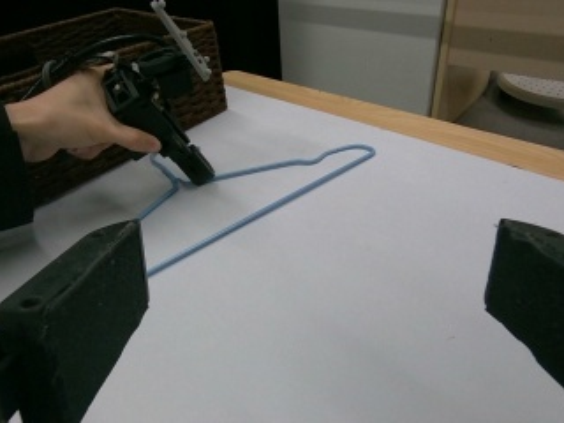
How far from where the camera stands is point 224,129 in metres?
0.51

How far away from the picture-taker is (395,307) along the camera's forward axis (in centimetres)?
27.0

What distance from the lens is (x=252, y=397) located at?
9.06 inches

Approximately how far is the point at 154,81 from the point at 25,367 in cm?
31.7

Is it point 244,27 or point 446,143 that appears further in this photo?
point 244,27

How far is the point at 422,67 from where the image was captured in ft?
4.58

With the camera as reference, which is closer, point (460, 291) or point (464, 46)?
point (460, 291)

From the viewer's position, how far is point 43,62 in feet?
1.92

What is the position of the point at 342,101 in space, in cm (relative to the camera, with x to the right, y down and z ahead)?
(9.3, -16.9, 58.6)

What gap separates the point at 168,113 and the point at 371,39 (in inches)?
51.28

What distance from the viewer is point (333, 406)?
0.726 ft

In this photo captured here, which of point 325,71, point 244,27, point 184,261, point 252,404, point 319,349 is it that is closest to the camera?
point 252,404

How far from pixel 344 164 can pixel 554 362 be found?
1.150 ft

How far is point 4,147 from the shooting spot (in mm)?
300

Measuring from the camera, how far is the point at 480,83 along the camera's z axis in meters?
1.72

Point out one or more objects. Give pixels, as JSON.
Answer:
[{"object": "hanger", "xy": [279, 189]}]

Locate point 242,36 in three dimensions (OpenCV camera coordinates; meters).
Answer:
(-0.147, -0.654, 1.422)

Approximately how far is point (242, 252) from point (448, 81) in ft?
4.53
